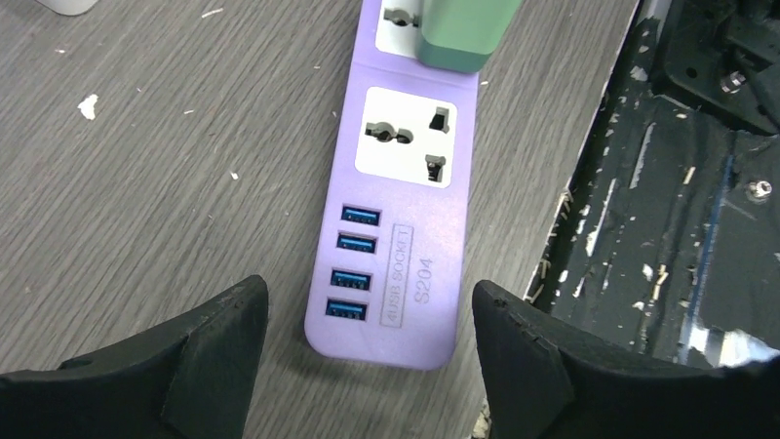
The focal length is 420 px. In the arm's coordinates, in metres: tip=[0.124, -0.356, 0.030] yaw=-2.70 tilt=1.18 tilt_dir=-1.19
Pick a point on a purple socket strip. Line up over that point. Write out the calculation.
Purple socket strip: pixel (383, 302)
Where the gripper would land: (368, 287)
Offset right in the image ≈ 0.002 m
Offset up in the image ≈ -0.007 m
Image right, in the arm's axes = (cos(yaw), sin(yaw)) = (cos(-2.70), sin(-2.70)) = (-0.904, -0.427)
Image up, in the arm's axes = (-sin(yaw), cos(yaw)) = (0.427, -0.904)
Move = offset right · image right + offset up · image up = 0.002 · (-0.904, -0.427) + (-0.007) · (0.427, -0.904) = (-0.005, 0.005) m
Goal = tip + move = (0.124, -0.356) + (-0.005, 0.005) = (0.119, -0.351) m
Length of the move = √((-0.005)² + 0.005²) = 0.007 m
Already lined up (within 0.02 m)? 0.007 < 0.02, so yes
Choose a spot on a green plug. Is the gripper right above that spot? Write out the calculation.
Green plug: pixel (463, 26)
Where the gripper would land: (368, 287)
Offset right in the image ≈ 0.024 m
Offset up in the image ≈ 0.077 m
Image right, in the arm's axes = (cos(yaw), sin(yaw)) = (cos(-2.70), sin(-2.70)) = (-0.904, -0.427)
Image up, in the arm's axes = (-sin(yaw), cos(yaw)) = (0.427, -0.904)
Move = offset right · image right + offset up · image up = 0.024 · (-0.904, -0.427) + 0.077 · (0.427, -0.904) = (0.011, -0.080) m
Goal = tip + move = (0.124, -0.356) + (0.011, -0.080) = (0.135, -0.436) m
Length of the move = √(0.011² + (-0.080)²) = 0.081 m
Lined up (within 0.02 m)? 0.081 ≥ 0.02, so no
